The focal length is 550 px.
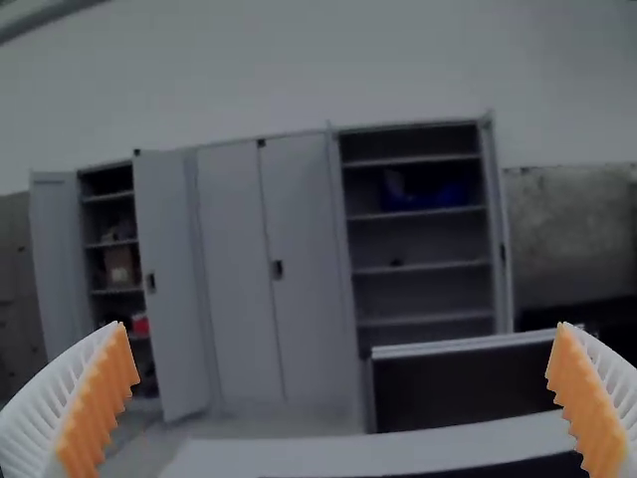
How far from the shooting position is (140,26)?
398.4 cm

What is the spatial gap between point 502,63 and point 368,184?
1429 millimetres

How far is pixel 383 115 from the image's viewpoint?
152.80 inches

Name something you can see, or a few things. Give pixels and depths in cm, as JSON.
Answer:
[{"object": "pale wall", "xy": [298, 66], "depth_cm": 390.3}]

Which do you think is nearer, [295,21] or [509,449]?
[509,449]

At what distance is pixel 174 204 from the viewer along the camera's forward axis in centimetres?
353.3

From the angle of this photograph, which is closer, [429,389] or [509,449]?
[509,449]

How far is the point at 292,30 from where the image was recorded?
3899 mm

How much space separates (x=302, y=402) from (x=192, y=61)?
2711 mm

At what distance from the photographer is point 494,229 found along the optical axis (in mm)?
3450

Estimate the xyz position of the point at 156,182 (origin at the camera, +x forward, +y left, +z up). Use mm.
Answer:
(3409, 1257, 436)

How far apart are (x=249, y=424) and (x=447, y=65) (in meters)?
2.903

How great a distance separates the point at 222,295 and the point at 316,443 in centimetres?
269.1

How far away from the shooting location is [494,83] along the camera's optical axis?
3887 mm

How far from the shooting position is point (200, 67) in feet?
12.941

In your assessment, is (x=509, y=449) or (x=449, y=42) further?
(x=449, y=42)

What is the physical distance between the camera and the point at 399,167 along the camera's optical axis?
12.584ft

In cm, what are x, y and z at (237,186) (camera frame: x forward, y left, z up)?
(363.1, 74.2, 41.9)
